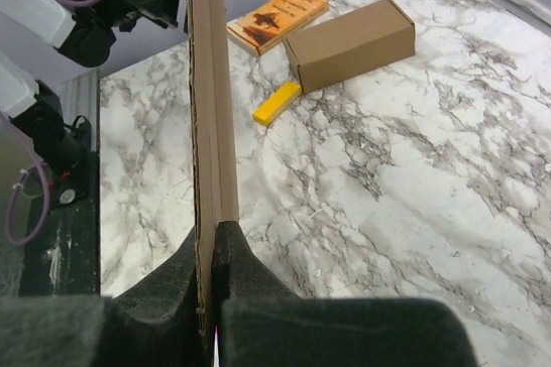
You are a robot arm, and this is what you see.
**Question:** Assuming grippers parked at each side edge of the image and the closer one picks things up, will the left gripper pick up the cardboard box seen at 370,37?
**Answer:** no

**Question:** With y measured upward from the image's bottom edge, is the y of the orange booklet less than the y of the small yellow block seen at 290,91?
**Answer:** no

